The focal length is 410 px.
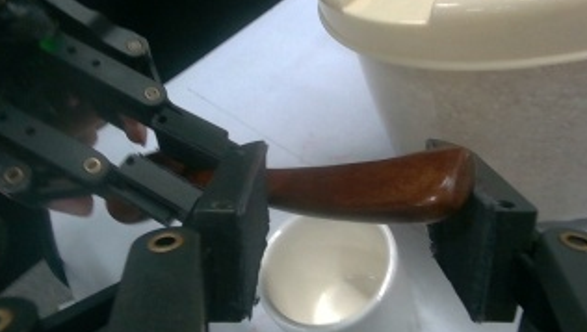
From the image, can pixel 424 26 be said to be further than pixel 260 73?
No

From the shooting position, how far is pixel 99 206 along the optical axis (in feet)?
1.294

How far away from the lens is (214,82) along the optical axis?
1.584 feet

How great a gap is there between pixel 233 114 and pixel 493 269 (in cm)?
36.9

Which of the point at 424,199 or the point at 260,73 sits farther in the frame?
the point at 260,73

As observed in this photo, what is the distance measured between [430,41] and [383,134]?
0.611 feet

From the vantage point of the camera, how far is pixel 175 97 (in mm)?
492

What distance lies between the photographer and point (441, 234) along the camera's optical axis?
9.3cm

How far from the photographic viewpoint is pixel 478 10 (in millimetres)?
121

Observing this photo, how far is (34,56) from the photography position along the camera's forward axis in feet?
0.491

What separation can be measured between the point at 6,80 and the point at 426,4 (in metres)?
0.152

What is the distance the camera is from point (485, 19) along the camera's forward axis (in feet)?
0.394

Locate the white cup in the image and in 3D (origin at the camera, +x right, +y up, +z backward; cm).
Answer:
[340,284], at (2.7, -6.6, -22.8)

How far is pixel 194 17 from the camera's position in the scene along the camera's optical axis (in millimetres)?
1109

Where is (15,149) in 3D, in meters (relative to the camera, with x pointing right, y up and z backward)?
(-0.091, 0.006, -0.136)

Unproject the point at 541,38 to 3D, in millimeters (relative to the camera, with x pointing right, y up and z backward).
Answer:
(75, 39, -116)

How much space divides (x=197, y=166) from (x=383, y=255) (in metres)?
0.096

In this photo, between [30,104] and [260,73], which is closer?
[30,104]
